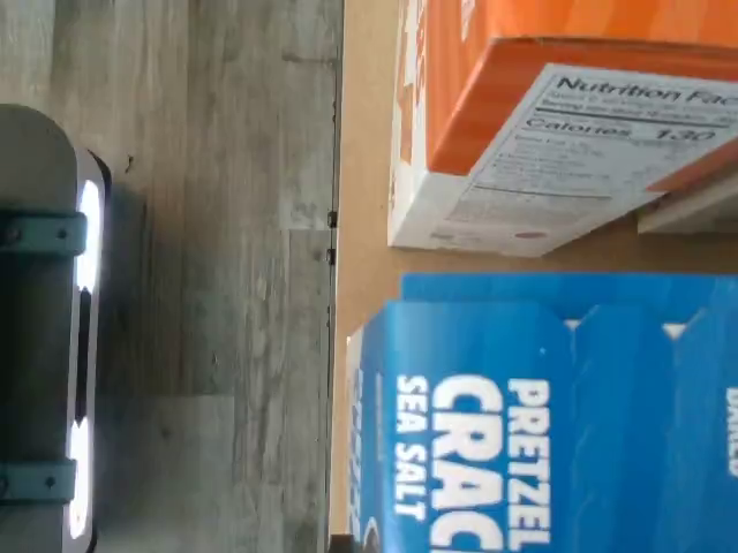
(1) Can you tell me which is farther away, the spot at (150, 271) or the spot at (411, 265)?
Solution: That's the spot at (150, 271).
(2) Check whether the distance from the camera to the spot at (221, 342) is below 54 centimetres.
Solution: No.
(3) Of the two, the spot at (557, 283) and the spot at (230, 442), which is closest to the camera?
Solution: the spot at (557, 283)
